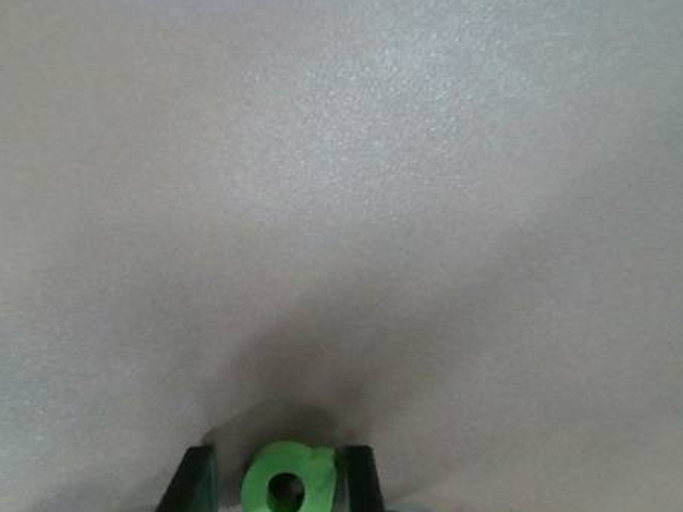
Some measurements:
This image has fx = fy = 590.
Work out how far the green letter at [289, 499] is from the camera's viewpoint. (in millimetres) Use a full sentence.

The green letter at [289, 499] lies at roughly 160 millimetres from the camera.

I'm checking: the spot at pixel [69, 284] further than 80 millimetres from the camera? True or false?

true

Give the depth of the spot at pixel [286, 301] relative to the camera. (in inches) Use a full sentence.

The spot at pixel [286, 301] sits 6.1 inches from the camera.

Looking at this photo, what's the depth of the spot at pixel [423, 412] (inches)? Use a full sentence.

From where the picture was taken, the spot at pixel [423, 412] is about 6.3 inches away.

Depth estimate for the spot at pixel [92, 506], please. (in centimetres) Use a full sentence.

The depth of the spot at pixel [92, 506] is 15.8 centimetres.

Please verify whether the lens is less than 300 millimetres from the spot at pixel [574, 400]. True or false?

true

